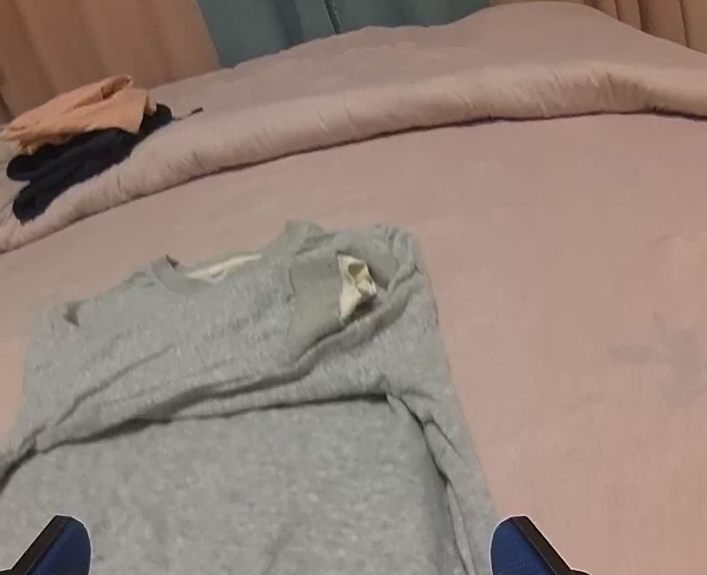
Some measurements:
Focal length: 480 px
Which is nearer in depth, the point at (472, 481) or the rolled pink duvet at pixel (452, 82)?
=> The point at (472, 481)
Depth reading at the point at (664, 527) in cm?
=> ~16.4 centimeters
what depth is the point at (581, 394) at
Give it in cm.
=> ~24.0 centimeters
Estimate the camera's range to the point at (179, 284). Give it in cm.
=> ~43.2 centimeters
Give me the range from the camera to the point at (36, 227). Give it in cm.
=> ~75.1 centimeters
